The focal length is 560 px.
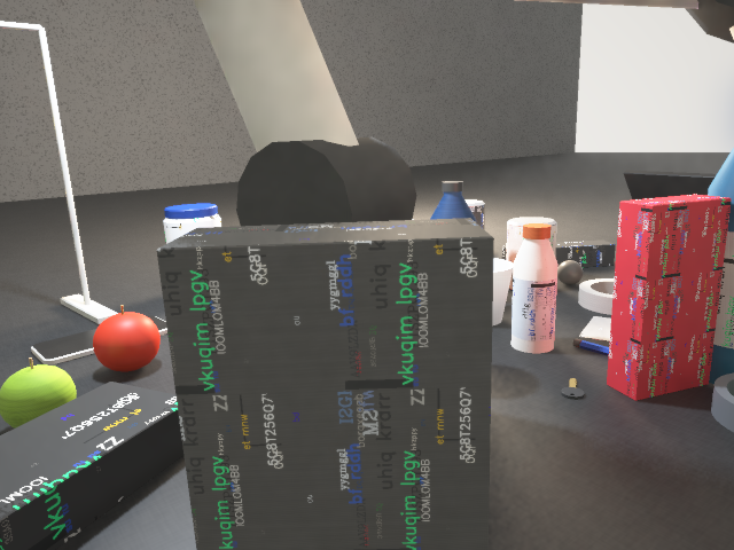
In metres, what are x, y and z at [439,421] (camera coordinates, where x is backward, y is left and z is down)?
(-0.283, -0.037, 0.074)

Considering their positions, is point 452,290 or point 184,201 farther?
point 184,201

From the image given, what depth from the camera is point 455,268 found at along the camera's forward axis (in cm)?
26.3

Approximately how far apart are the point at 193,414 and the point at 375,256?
0.408ft

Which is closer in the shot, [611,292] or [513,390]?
[513,390]

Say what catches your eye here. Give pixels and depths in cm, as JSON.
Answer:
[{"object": "box", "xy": [666, 293], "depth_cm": 49.7}, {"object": "bottle", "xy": [535, 291], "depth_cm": 61.5}, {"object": "ball", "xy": [570, 272], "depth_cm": 87.7}]

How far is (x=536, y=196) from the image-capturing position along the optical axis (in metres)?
2.066

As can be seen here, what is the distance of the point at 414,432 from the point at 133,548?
0.679 ft

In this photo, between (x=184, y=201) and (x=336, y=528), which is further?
(x=184, y=201)

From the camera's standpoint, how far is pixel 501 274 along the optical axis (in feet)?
2.291

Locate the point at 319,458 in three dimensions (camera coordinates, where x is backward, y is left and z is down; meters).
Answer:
(-0.289, 0.025, 0.096)

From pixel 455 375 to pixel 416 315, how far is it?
37 millimetres

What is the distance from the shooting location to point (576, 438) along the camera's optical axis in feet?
1.500

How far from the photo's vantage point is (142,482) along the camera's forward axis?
0.415 metres

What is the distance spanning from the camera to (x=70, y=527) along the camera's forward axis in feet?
1.186

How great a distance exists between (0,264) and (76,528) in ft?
3.555

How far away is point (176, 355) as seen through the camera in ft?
0.905

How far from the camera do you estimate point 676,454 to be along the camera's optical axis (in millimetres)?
430
